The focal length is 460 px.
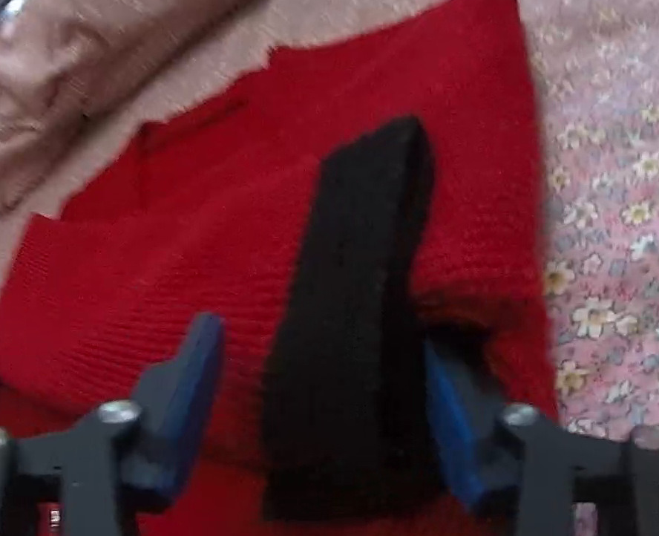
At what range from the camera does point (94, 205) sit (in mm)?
346

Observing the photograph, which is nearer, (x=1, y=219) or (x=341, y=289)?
(x=341, y=289)

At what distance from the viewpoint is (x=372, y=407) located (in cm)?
9.4

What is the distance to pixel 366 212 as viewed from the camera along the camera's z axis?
0.11 metres

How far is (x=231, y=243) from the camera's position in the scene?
156mm

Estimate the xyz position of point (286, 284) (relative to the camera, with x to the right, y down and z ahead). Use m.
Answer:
(-0.012, 0.005, 0.127)

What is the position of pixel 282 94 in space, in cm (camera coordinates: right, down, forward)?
(-2.7, -10.0, 25.0)

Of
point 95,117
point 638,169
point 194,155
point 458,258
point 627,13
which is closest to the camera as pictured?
point 458,258

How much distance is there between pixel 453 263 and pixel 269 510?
0.304 feet

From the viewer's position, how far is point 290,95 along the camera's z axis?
0.804 ft

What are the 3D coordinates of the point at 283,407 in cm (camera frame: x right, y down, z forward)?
(-1.1, 3.5, 10.9)

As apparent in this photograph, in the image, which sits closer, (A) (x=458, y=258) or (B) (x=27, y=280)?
(A) (x=458, y=258)

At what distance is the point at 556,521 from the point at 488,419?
27mm

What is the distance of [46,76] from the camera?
0.42 meters

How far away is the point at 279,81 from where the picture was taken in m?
0.26

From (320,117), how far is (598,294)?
5.75 inches

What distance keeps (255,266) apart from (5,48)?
63.9 cm

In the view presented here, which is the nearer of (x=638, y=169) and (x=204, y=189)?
(x=638, y=169)

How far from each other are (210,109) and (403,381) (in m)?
0.27

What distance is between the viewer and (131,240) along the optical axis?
24.1 cm

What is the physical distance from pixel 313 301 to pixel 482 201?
0.05m

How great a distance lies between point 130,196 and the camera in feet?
1.03

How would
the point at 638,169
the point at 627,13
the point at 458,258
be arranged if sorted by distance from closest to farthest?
the point at 458,258 < the point at 638,169 < the point at 627,13
